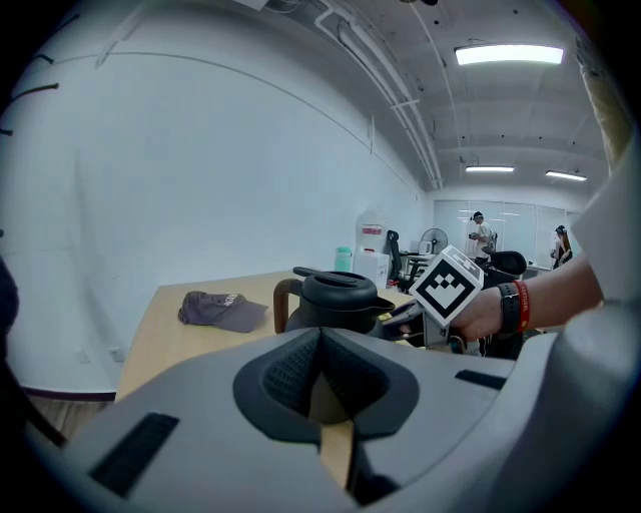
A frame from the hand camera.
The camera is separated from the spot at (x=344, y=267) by 0.598 m.
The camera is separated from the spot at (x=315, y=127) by 1.114 m.
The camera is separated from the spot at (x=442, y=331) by 0.160 m.
